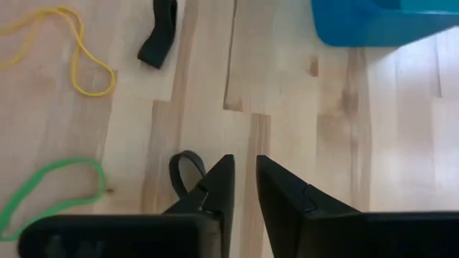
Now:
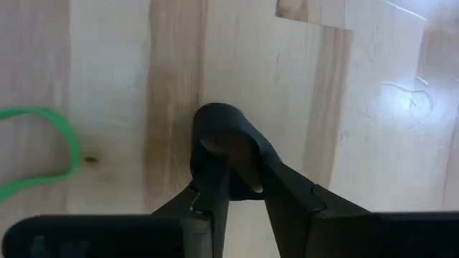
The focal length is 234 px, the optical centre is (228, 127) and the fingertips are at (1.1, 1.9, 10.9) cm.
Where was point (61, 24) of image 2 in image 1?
[104, 116]
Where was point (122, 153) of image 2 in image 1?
[130, 185]
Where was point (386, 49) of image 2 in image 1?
[294, 126]
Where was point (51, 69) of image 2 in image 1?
[96, 139]
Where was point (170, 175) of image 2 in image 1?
[157, 202]
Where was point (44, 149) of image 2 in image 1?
[83, 184]
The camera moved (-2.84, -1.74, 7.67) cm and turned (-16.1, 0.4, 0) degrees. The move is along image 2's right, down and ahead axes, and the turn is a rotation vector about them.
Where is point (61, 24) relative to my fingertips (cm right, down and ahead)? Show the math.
In image 1: (104, 116)
Lens distortion: small
Without the rotation = (104, 116) rotated by (16.1, -0.4, 0) degrees = (95, 47)
Disparity in x = 95 - 61 = 34 px
Pixels from centre = 95 - 228 = -133 px
Depth = (focal length * move right - pixels from centre * move ahead) / disparity = (234 * (-2.84) - (-133) * 7.67) / 34 = (-664.56 - (-1020.11)) / 34 = 355.55 / 34 = 10.5 cm
Right of the camera = (x - centre x) * depth / focal length = (61 - 228) * 10.5 / 234 = -7.5 cm
Down from the camera = (y - centre y) * depth / focal length = (24 - 127) * 10.5 / 234 = -4.6 cm
Offset = (right, down, depth) - fingertips = (-7.5, -4.6, 10.5) - (1.1, 1.9, 10.9) = (-8.6, -6.5, -0.4) cm
Between the fingers? no
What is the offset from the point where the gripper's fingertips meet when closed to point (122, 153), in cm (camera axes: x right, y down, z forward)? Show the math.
In image 1: (130, 185)
Lens distortion: small
Without the rotation = (130, 185) rotated by (16.1, -0.4, 0) degrees = (131, 118)
Disparity in y = 118 - 153 = -35 px
Pixels from centre = 118 - 127 = -9 px
Depth = (focal length * move down - pixels from centre * move ahead) / disparity = (234 * (-1.74) - (-9) * 7.67) / (-35) = (-407.16 - (-69.03)) / (-35) = -338.13 / (-35) = 9.7 cm
Right of the camera = (x - centre x) * depth / focal length = (122 - 228) * 9.7 / 234 = -4.4 cm
Down from the camera = (y - centre y) * depth / focal length = (153 - 127) * 9.7 / 234 = 1.1 cm
Offset = (right, down, depth) - fingertips = (-4.4, 1.1, 9.7) - (1.1, 1.9, 10.9) = (-5.5, -0.8, -1.2) cm
Between the fingers? no
